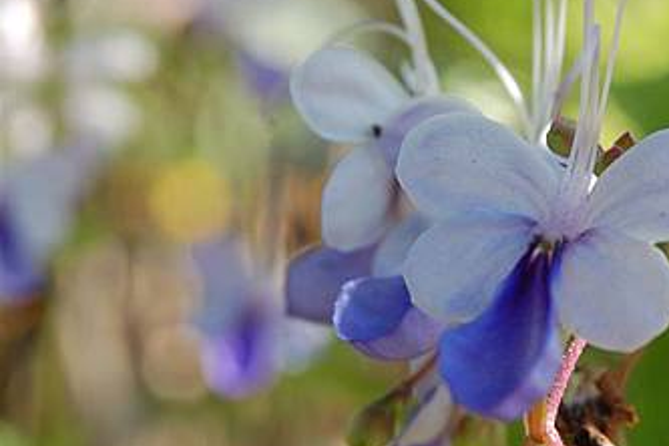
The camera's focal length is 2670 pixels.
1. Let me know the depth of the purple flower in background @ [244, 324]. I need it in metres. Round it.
about 0.35 metres
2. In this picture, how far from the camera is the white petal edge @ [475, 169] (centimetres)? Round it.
about 22 centimetres
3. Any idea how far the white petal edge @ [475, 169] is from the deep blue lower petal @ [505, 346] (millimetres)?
about 15 millimetres
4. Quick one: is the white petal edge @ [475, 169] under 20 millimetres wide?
yes
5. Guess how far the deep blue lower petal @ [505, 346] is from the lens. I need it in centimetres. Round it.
about 22 centimetres
